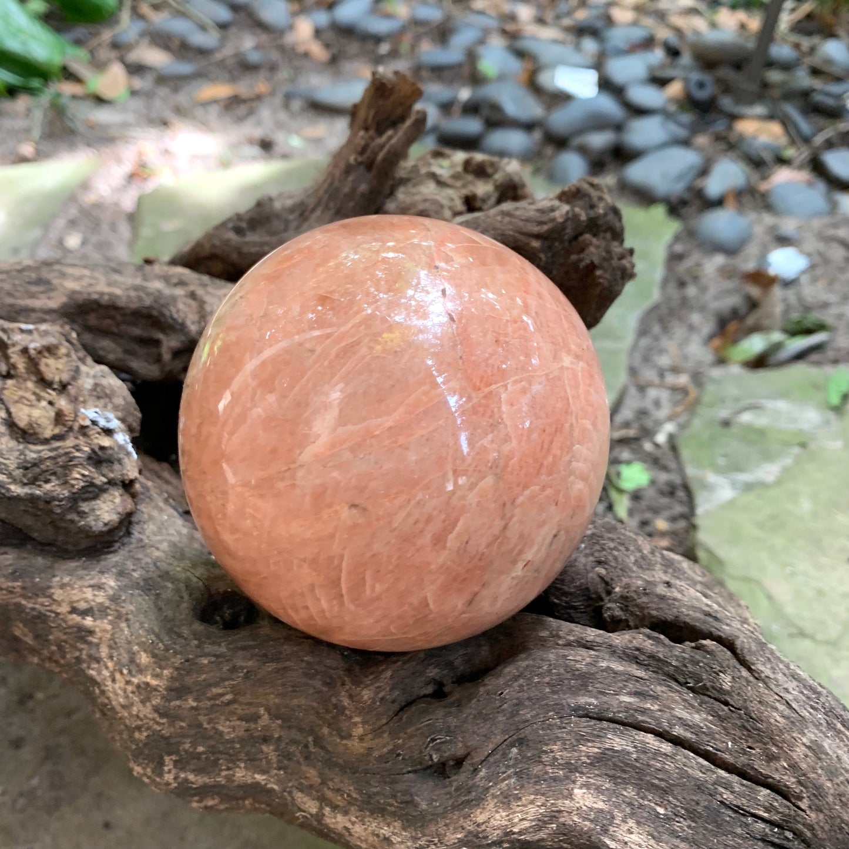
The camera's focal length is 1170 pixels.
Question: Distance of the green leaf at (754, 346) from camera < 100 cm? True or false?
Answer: True.

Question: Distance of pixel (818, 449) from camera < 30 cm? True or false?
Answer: False.

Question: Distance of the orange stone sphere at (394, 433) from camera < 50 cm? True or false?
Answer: True.

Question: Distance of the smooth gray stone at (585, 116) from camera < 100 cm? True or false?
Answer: True.

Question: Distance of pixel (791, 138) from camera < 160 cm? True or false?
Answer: True.

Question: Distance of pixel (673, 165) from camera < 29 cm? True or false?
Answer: False.

